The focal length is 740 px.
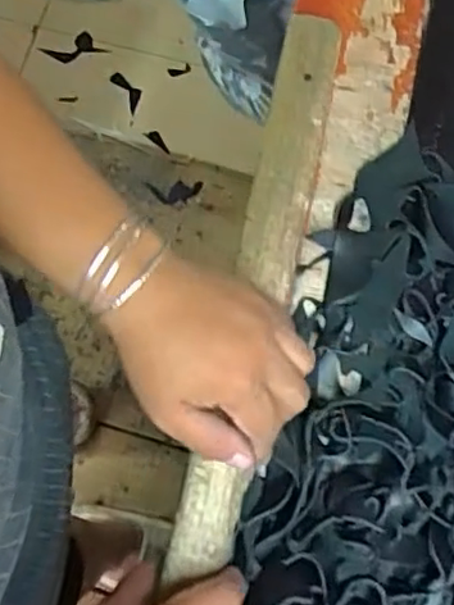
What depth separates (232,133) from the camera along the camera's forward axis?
157.2 cm

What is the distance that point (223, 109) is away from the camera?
5.191 feet

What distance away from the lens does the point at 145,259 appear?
0.409 m

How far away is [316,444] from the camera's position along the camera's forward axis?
0.467m

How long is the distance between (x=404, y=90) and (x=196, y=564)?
1.150 ft

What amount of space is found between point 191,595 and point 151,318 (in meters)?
0.136

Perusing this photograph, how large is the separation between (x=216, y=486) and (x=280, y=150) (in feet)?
0.692

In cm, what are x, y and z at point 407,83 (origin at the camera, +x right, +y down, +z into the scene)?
(13.9, -16.8, 53.9)

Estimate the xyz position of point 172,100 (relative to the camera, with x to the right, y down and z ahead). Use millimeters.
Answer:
(-121, -446, 1575)

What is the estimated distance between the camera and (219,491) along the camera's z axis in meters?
0.444

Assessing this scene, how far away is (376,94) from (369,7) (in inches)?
3.04

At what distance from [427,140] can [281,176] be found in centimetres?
13.2

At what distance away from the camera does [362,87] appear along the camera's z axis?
1.761ft

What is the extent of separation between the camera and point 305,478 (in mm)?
467

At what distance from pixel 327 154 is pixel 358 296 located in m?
0.109

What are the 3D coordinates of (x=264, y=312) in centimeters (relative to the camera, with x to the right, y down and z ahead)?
(2.2, 0.3, 43.1)

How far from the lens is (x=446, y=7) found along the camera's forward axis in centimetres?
55.9

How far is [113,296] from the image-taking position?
40.2 cm
